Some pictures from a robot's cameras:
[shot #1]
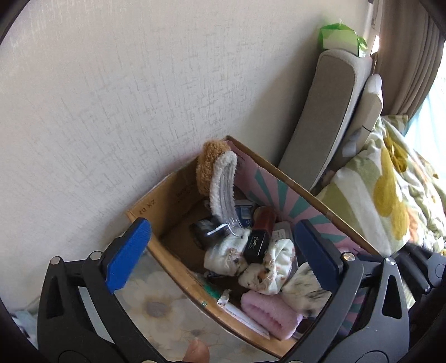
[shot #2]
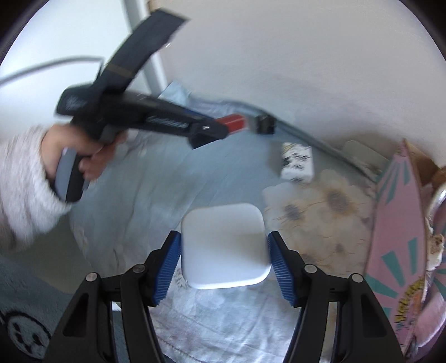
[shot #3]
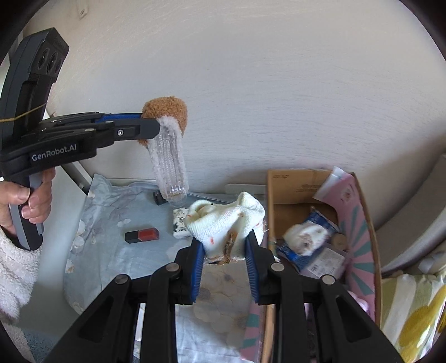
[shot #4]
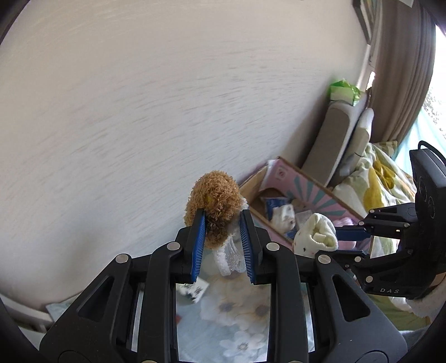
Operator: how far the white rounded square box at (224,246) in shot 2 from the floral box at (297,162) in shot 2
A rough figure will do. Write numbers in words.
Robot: one hundred sixty-six millimetres
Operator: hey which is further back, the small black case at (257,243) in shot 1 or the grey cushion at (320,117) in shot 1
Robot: the grey cushion
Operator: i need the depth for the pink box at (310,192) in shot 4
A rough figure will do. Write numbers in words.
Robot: three hundred sixty-three millimetres
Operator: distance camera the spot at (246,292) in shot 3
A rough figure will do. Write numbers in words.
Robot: two hundred thirty-eight millimetres
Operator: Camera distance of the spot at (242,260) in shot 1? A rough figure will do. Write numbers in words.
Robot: one hundred sixty-nine millimetres
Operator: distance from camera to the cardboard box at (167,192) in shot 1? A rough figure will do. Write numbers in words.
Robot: two hundred two millimetres
